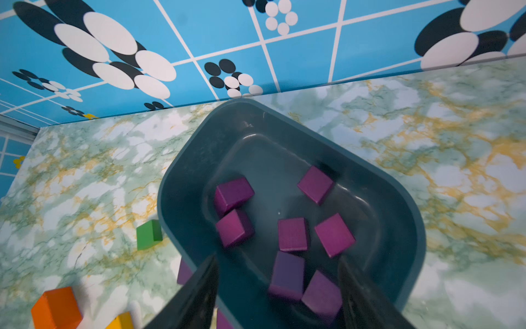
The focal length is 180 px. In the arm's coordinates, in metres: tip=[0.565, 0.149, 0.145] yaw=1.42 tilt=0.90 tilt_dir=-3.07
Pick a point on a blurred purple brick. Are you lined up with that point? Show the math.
Blurred purple brick: at (286, 276)
Where the gripper would land if it went straight down: (299, 257)
Error right in the image ≈ -0.013 m
Error up in the image ≈ -0.015 m
Image right, in the arm's axes = (cos(yaw), sin(yaw)) = (cos(1.42), sin(1.42)) = (0.150, 0.989)
Image up, in the arm's axes = (-sin(yaw), cos(yaw)) = (-0.989, 0.150)
Move = error right × image right + error up × image up = -0.013 × (0.150, 0.989) + (-0.015) × (-0.989, 0.150) = (0.013, -0.015) m
Goal = tip + move = (0.565, 0.149) + (0.013, -0.015) = (0.578, 0.134) m
Length of the move = √(0.013² + (-0.015)²) = 0.01985 m
Lined up (within 0.02 m)? 0.01985 < 0.02, so yes
